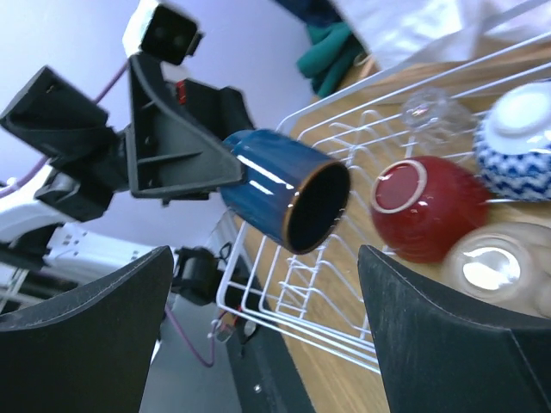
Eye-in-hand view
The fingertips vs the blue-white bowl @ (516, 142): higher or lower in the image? lower
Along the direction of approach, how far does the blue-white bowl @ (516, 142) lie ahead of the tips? 0.14 metres
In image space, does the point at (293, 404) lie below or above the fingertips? below
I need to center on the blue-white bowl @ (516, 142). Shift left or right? right
